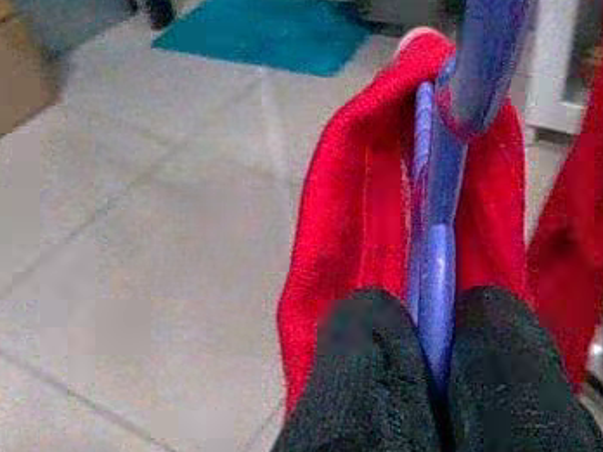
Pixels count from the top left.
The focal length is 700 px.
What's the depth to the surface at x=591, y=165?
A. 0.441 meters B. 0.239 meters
A.
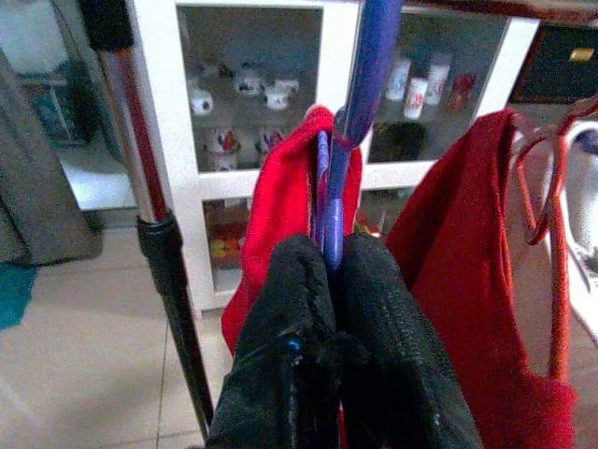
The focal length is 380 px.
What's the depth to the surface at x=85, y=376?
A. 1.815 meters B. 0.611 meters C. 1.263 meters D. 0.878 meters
D.
